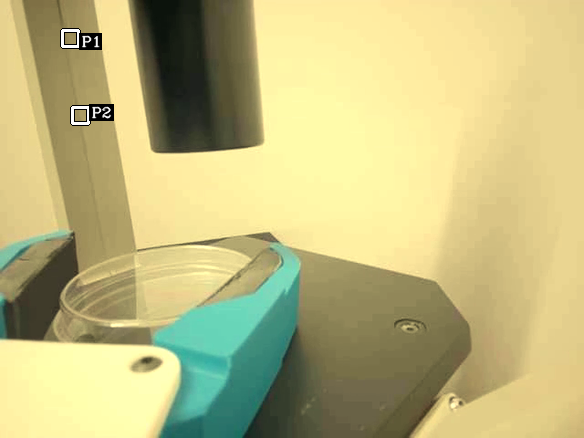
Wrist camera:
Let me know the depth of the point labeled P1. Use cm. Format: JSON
{"answer_cm": 21.9}

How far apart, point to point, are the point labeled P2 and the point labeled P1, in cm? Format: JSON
{"answer_cm": 4.1}

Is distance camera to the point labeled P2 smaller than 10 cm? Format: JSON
{"answer": false}

